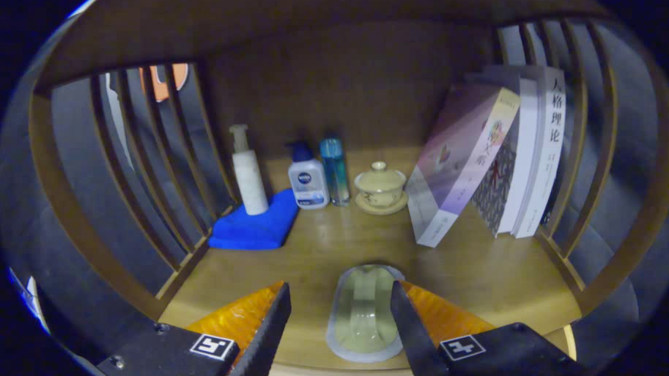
Prompt: How far is it from the saucer at pixel (379, 211) over to point (419, 361) in mm? Answer in JSON.
Response: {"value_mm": 307}

Prompt: What depth does the camera see the white pump bottle at pixel (250, 175) at in mm? Answer in JSON.
Response: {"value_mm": 400}

Prompt: Depth estimate for the saucer at pixel (379, 211), please. Report lengths in mm. Answer in JSON.
Response: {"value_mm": 371}

Prompt: I'd like the distance from the camera to the wooden countertop at pixel (493, 278). Report lengths in mm. Answer in JSON.
Response: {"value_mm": 212}

Prompt: Is the blue cloth at pixel (256, 226) set back farther from the camera than point (404, 335)? Answer in JSON.
Response: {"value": true}

Prompt: How far is the blue-and-white lotion bottle at pixel (307, 179) from where the picture was taken in mm? Answer in JSON.
Response: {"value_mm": 396}

Prompt: Along the viewing direction, how far away is point (185, 294) in mm? Answer in JSON.
Response: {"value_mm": 252}

Prompt: i need the depth for point (486, 221)
Report lengths in mm. Answer in JSON.
Response: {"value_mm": 306}

